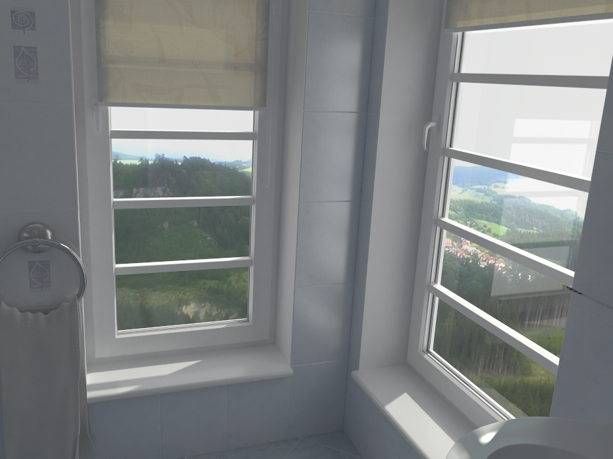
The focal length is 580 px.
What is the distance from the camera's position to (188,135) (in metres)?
2.15

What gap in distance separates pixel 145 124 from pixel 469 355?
1390mm

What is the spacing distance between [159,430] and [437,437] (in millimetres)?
1024

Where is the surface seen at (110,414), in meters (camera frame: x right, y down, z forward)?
(-0.71, 0.67, 2.11)

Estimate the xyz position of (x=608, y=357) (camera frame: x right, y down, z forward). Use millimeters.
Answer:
(612, 259, 1188)

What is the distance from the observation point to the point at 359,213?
7.38ft

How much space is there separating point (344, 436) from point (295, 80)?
57.6 inches

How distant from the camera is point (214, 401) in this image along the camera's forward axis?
2243 millimetres

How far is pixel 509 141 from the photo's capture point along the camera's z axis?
1748mm

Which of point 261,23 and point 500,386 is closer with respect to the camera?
point 500,386

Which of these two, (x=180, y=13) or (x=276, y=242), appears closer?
(x=180, y=13)

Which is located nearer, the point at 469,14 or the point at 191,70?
the point at 469,14

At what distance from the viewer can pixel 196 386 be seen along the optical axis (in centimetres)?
216

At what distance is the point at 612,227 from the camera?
1.17 meters

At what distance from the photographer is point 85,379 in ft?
6.71

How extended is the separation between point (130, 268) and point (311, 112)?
0.89 metres

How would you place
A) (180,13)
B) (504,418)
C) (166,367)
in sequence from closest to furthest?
(504,418) < (180,13) < (166,367)

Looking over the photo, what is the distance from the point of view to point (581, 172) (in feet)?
4.91

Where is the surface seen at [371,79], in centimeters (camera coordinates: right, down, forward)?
(23, -55, 212)

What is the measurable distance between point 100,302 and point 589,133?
172 cm

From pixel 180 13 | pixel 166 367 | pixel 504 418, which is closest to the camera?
pixel 504 418

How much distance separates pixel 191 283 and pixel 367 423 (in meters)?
0.88

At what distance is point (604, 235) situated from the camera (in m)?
1.18
